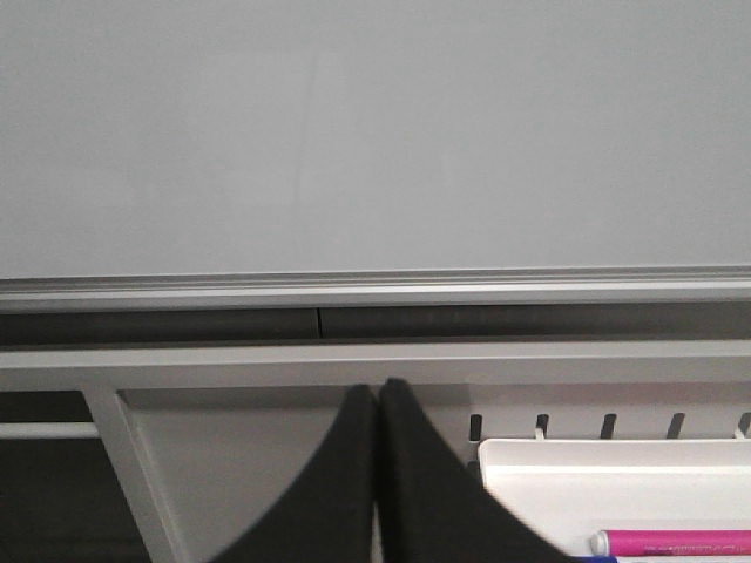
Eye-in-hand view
left or right of the jaws: the white tray near (610, 493)
A. right
B. left
Answer: A
I need to point straight at the pink marker near (675, 543). How much left/right, how much up/down?
A. left by 158 millimetres, up by 173 millimetres
B. left by 158 millimetres, down by 173 millimetres
C. right by 158 millimetres, up by 173 millimetres
D. right by 158 millimetres, down by 173 millimetres
Answer: D
In the image, to point at the white tray near (610, 493), up or down for the end effector?
A. down
B. up
Answer: A
How far forward along the gripper's pointing direction does the pink marker near (675, 543) sit relative to the gripper's fingertips?
A. 81 millimetres
B. 136 millimetres
C. 48 millimetres
D. 227 millimetres
Answer: B
Given the gripper's current pointing direction, how far ahead of the fingertips is the white tray near (610, 493)?
A. 359 millimetres
B. 757 millimetres
C. 1596 millimetres
D. 170 millimetres
Answer: D
